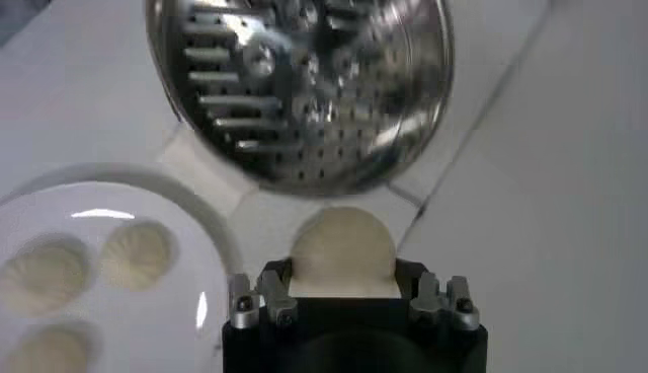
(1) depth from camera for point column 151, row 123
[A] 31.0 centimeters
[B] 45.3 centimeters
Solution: [B]
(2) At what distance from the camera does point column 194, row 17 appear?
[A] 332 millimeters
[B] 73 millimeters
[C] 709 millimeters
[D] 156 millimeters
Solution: [A]
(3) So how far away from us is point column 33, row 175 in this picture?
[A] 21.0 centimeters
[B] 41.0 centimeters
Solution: [B]
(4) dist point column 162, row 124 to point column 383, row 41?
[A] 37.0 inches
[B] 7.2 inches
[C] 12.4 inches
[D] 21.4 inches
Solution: [C]
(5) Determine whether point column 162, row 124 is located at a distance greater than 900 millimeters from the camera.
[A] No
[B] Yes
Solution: [A]
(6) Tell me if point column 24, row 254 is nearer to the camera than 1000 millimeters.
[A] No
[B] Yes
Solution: [B]
